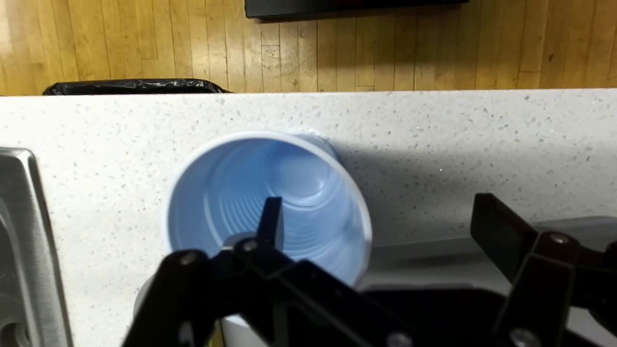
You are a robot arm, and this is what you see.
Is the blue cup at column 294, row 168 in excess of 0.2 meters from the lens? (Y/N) Y
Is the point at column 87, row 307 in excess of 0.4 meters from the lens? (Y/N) N
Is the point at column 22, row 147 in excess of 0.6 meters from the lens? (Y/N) N
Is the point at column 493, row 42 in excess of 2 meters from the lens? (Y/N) N
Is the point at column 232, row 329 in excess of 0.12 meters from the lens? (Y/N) Y
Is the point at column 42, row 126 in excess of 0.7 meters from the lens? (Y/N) N
